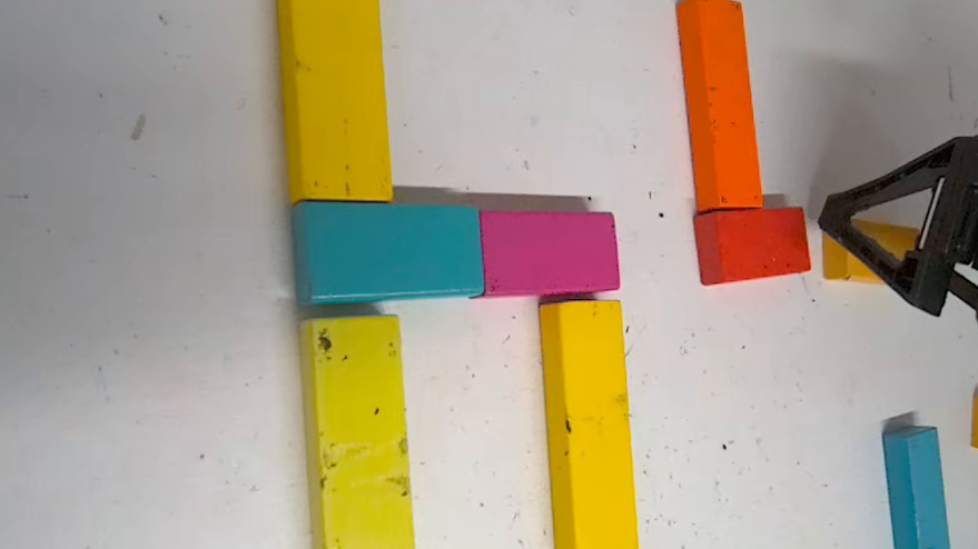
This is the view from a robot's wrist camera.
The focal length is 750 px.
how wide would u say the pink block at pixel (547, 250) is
3 cm.
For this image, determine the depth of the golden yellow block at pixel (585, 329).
28 cm.
